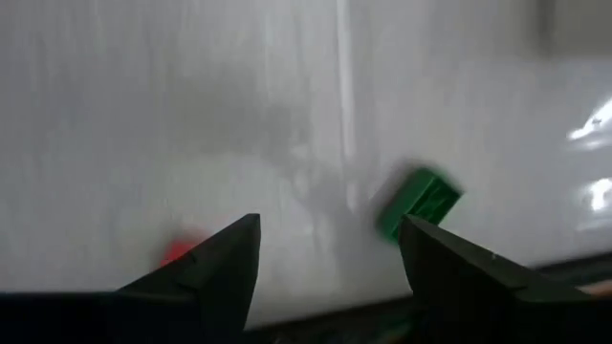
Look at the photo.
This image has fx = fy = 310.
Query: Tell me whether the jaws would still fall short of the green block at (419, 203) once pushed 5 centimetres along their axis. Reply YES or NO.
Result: YES.
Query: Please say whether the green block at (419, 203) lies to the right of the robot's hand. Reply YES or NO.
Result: YES.
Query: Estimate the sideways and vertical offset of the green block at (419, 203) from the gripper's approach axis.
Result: 7.7 centimetres right, 5.0 centimetres down.
